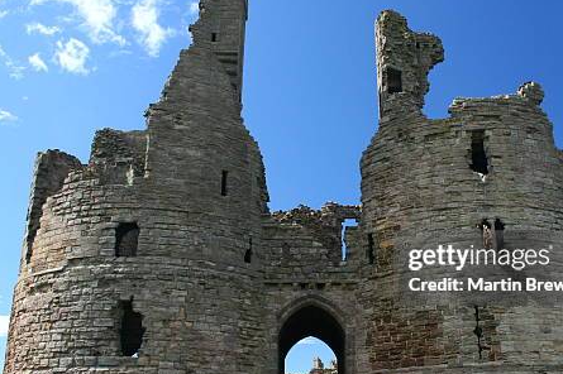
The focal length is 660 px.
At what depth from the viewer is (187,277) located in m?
19.8

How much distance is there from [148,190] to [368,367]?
8.59m

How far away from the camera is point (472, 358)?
18.1 m

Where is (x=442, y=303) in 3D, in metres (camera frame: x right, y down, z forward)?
(4.64, 3.38, 18.92)

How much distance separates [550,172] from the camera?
20341 mm

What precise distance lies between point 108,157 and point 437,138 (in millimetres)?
11113

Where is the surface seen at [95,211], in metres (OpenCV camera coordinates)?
(-5.63, 0.75, 20.53)

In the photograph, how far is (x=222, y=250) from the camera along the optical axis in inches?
815

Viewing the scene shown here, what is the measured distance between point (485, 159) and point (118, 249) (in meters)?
11.8

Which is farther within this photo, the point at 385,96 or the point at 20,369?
the point at 385,96

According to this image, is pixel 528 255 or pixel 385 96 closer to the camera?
pixel 528 255

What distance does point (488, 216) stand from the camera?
766 inches

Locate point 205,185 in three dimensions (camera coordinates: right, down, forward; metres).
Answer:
(-2.38, -0.06, 21.10)

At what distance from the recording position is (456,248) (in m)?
19.3

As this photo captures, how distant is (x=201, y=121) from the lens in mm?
21836

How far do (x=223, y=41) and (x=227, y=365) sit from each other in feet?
38.1

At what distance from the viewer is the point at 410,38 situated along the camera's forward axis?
2439cm

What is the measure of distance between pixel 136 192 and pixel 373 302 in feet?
26.5

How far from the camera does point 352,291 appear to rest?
21314 mm

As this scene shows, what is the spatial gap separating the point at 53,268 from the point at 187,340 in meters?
4.71

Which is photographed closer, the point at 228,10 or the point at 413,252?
the point at 413,252
